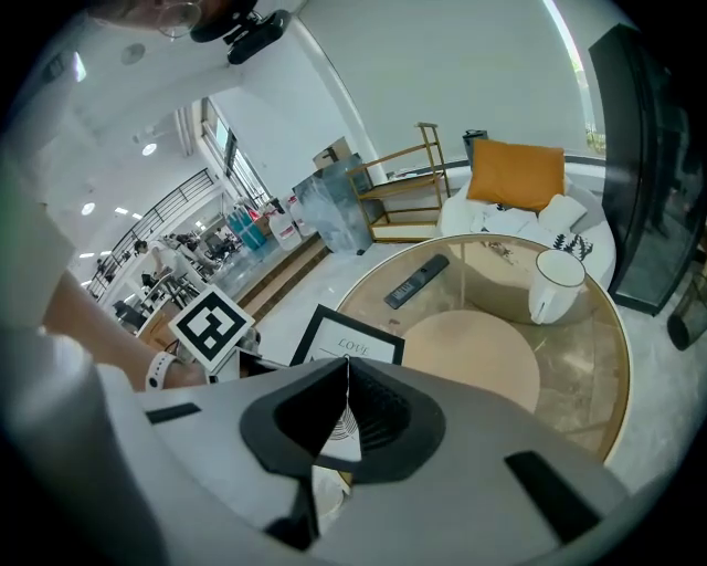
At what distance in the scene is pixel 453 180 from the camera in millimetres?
1020

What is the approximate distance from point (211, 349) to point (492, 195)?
47.04 inches

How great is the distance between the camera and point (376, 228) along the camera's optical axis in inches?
56.29

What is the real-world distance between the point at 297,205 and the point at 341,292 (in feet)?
4.67

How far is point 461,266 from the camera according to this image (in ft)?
1.59

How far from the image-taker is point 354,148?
1.31 m

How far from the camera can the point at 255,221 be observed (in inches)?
125.47

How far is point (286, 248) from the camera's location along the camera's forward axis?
2028 mm

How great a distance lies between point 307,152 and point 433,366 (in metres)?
2.28

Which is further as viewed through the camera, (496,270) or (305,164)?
(305,164)

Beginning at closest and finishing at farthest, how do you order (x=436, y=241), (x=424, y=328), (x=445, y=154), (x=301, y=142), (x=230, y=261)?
(x=436, y=241) < (x=424, y=328) < (x=445, y=154) < (x=301, y=142) < (x=230, y=261)

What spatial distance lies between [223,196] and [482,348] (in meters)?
8.31

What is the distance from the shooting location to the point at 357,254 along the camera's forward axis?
1.57 meters

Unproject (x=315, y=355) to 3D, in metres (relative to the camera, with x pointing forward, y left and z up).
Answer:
(0.209, 0.049, -0.099)

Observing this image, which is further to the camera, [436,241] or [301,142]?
[301,142]

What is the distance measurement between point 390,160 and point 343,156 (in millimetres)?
479

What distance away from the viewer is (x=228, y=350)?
0.409ft

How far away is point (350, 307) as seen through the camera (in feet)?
1.49

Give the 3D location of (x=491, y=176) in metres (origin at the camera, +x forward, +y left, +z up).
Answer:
(0.668, -0.770, 0.582)

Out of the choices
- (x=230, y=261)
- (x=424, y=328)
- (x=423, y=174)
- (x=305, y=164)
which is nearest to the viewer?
(x=424, y=328)

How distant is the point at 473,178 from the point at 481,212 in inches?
8.69

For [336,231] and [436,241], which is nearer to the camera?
[436,241]

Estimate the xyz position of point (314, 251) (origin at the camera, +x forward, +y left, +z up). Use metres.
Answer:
(1.907, 0.442, 0.351)
